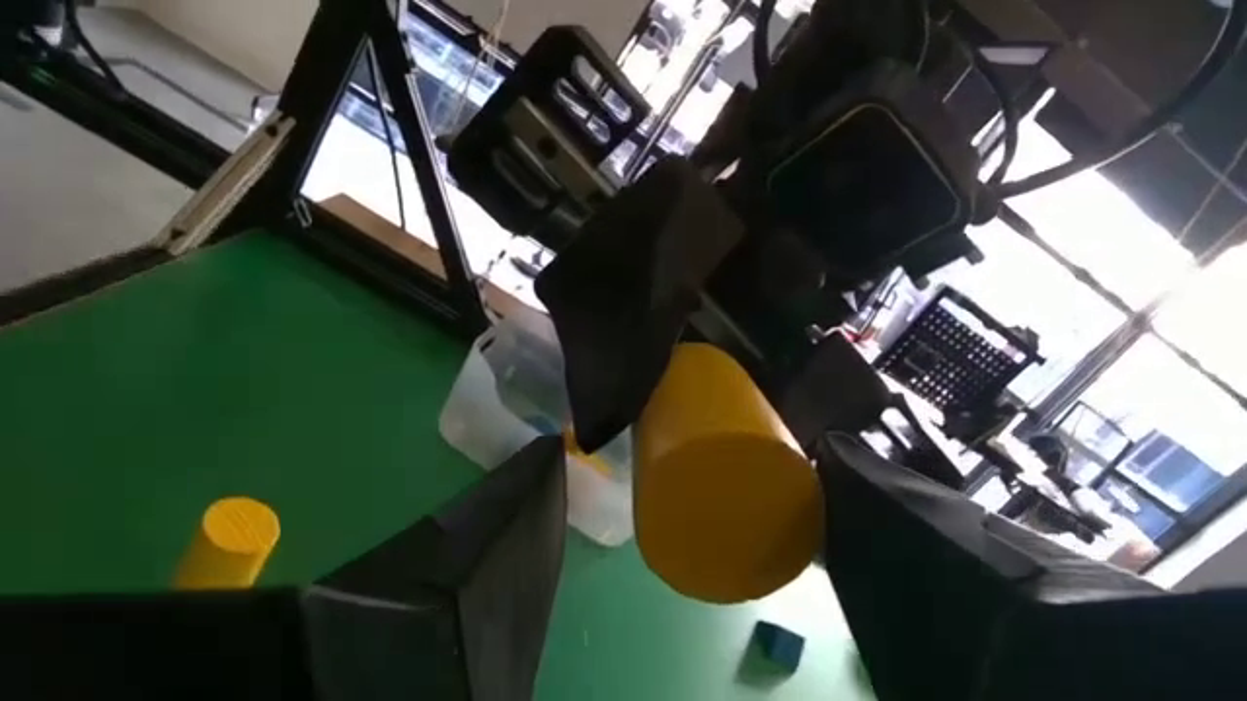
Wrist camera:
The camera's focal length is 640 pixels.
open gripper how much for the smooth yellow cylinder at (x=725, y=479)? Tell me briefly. Probably around 27 millimetres.
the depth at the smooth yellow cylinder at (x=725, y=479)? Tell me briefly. Around 97 millimetres.
